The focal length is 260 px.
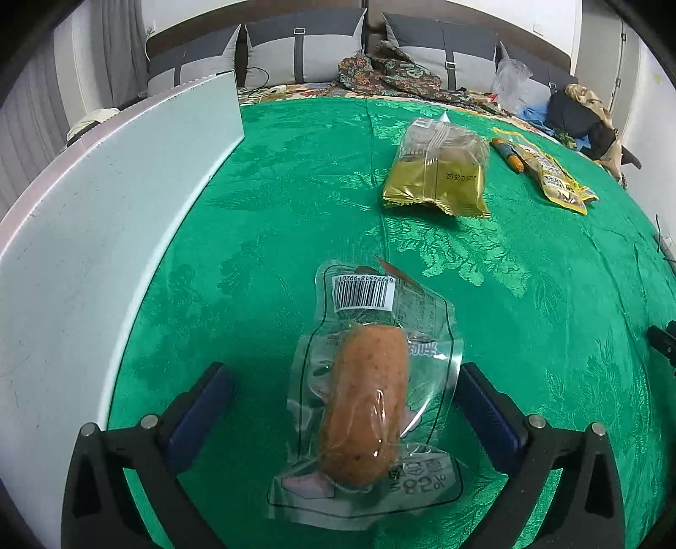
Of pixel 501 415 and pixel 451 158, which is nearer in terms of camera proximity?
pixel 501 415

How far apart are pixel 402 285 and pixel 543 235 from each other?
16.5cm

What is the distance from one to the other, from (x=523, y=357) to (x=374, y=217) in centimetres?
13.3

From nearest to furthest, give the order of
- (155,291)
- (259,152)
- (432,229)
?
(155,291) → (432,229) → (259,152)

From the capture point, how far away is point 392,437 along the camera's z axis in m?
0.07

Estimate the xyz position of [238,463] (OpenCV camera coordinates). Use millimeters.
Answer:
(-45, 75, 88)

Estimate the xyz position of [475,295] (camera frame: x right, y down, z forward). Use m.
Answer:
(0.078, 0.003, 0.138)

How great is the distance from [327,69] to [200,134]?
1.02m

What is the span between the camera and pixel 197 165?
19.4cm

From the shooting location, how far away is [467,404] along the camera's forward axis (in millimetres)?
91

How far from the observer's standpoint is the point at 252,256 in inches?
6.18

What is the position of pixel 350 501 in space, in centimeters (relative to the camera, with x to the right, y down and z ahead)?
(0.3, 7.0, 6.6)

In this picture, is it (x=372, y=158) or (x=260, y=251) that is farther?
(x=372, y=158)

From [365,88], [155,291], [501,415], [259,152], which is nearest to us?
[501,415]

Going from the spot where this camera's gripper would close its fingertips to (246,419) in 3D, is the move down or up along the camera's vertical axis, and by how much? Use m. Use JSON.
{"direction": "down", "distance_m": 0.023}

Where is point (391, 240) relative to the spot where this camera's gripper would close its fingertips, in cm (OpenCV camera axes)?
(3.2, -6.8, 3.4)

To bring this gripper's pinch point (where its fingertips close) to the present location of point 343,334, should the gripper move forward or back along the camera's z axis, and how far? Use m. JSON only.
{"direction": "back", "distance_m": 0.030}

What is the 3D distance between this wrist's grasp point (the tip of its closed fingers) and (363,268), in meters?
0.05

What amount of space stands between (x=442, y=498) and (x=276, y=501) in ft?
0.19

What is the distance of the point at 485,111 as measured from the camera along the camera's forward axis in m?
0.73

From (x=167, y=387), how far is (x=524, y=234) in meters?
0.27

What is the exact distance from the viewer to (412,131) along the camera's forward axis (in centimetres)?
17.7

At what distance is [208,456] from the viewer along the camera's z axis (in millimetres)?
89

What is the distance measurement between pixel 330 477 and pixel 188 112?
267 millimetres

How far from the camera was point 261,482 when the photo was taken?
84 mm

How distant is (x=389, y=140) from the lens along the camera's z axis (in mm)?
268
